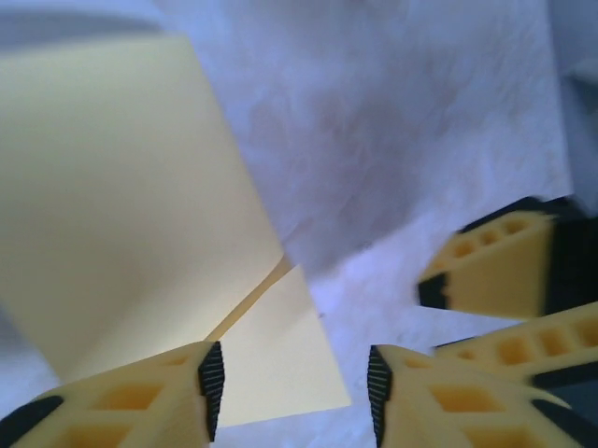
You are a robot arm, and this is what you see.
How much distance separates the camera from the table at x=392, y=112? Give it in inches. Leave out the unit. 9.5
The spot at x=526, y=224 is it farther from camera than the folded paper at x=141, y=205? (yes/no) Yes
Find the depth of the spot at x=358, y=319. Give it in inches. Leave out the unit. 8.4
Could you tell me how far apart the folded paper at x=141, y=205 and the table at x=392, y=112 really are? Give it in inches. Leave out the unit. 6.8
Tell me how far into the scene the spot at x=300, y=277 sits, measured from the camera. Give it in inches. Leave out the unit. 7.3
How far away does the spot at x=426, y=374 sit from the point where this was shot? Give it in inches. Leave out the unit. 2.8
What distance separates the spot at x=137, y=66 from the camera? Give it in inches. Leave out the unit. 5.5
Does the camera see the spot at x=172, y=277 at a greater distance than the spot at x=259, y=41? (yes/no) No
